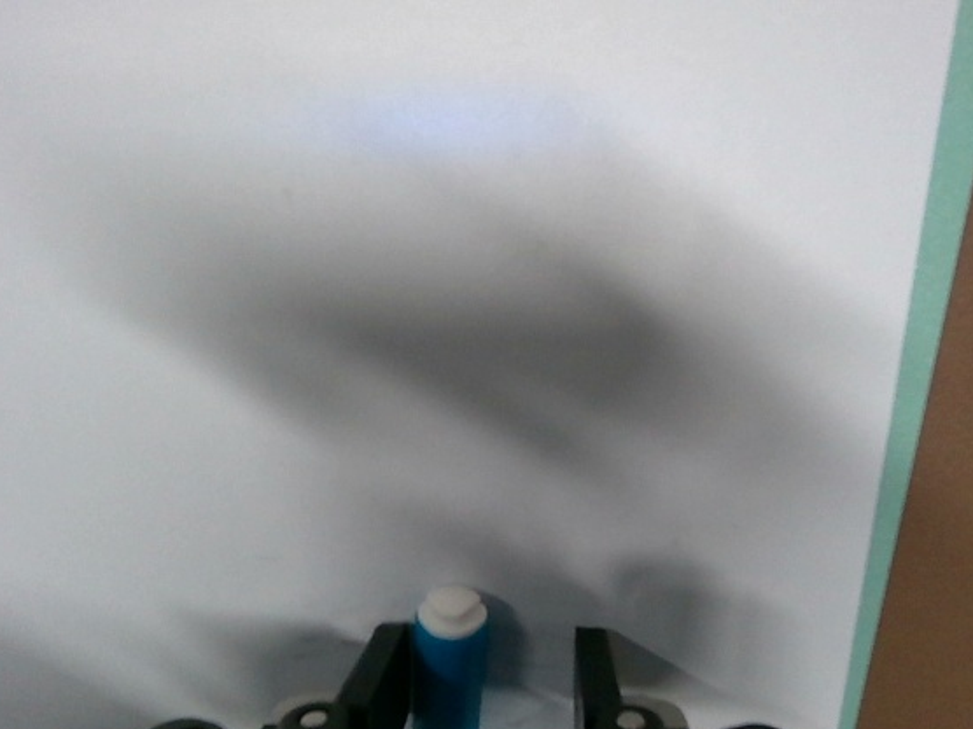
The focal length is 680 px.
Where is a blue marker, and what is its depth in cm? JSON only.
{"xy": [452, 630], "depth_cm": 14.4}
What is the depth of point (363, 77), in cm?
12.5
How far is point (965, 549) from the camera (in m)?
0.151
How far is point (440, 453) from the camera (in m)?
0.145
